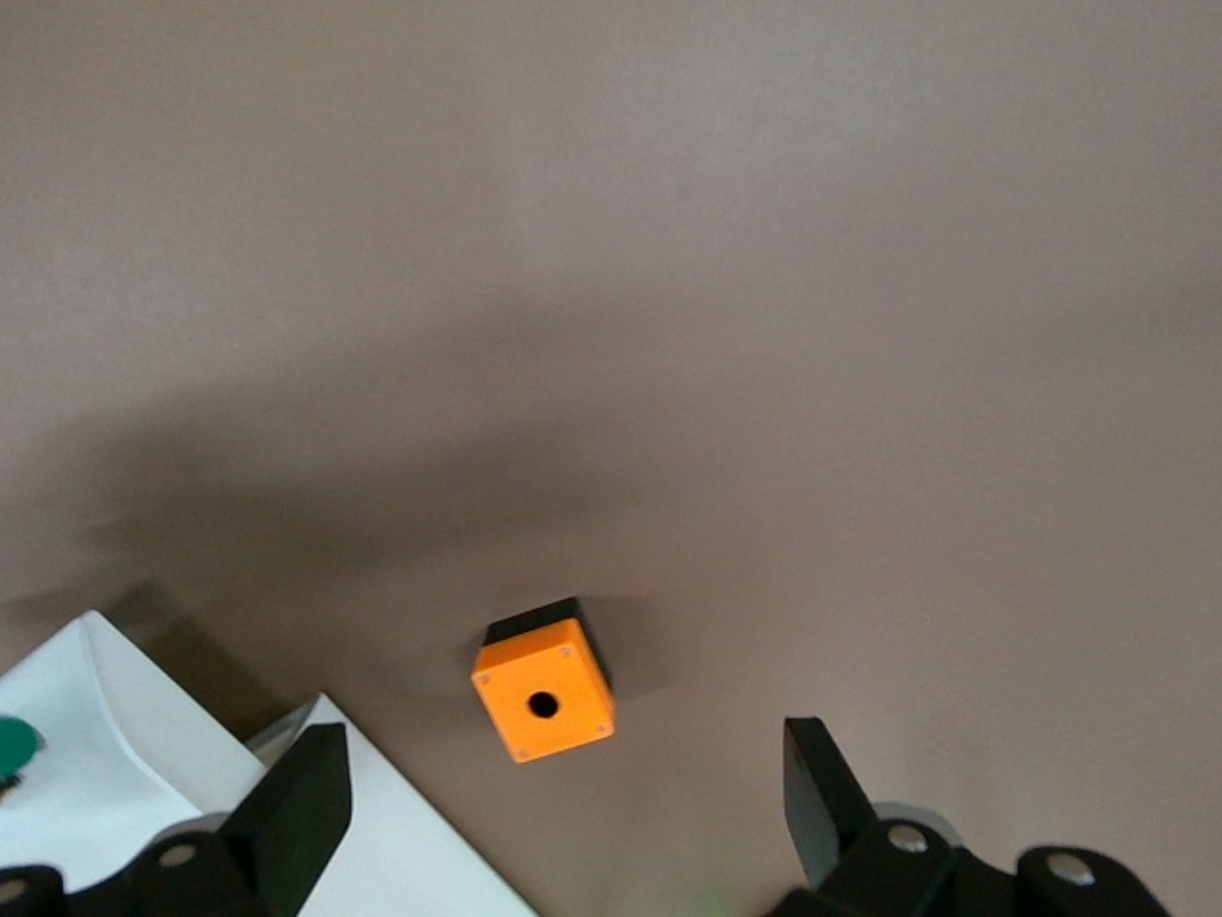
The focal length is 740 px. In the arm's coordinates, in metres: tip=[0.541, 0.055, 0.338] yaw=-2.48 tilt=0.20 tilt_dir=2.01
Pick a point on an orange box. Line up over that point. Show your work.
Orange box: at (541, 682)
Spot straight below the gripper: (615, 396)
Error right in the image ≈ -0.050 m
Error up in the image ≈ -0.179 m
Image right, in the arm's axes = (cos(yaw), sin(yaw)) = (cos(-2.48), sin(-2.48)) = (-0.789, -0.614)
Image up, in the arm's axes = (-sin(yaw), cos(yaw)) = (0.614, -0.789)
Move = error right × image right + error up × image up = -0.050 × (-0.789, -0.614) + (-0.179) × (0.614, -0.789) = (-0.070, 0.172) m
New position = tip + move = (0.541, 0.055) + (-0.070, 0.172) = (0.471, 0.227) m
Length of the move = √((-0.070)² + 0.172²) = 0.186 m
Lined up to begin with (within 0.02 m)? 0.186 ≥ 0.02, so no
